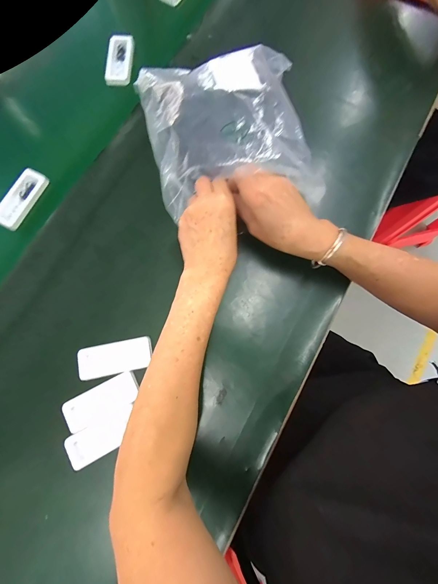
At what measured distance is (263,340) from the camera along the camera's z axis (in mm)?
331

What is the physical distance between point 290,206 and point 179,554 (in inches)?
12.48

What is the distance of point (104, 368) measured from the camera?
12.37 inches

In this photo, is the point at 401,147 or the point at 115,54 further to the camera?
the point at 115,54

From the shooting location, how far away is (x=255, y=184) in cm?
28.4

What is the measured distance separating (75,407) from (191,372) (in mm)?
173

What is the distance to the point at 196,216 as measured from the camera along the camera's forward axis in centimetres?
28.8

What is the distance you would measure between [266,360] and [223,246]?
0.154 meters

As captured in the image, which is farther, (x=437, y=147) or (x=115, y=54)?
(x=437, y=147)

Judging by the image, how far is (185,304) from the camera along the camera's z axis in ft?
0.882

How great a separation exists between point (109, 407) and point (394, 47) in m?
0.708

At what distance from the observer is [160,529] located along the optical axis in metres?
0.189

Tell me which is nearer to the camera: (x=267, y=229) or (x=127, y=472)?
(x=127, y=472)

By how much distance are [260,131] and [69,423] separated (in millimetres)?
400

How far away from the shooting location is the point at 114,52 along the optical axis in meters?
0.425

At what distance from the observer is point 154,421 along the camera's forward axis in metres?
0.219

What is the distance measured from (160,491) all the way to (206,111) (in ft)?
1.214

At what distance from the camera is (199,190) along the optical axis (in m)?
0.305

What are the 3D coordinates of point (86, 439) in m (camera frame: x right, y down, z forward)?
(-0.162, 0.179, 0.316)

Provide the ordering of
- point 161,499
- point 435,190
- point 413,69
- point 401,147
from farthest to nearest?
point 435,190 → point 413,69 → point 401,147 → point 161,499

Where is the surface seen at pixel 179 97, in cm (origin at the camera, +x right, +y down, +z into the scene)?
(-4.5, -22.5, 30.0)

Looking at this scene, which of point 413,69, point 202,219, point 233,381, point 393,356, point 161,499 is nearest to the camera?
point 161,499

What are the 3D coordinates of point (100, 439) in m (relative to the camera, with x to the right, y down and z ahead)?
(-0.150, 0.187, 0.329)
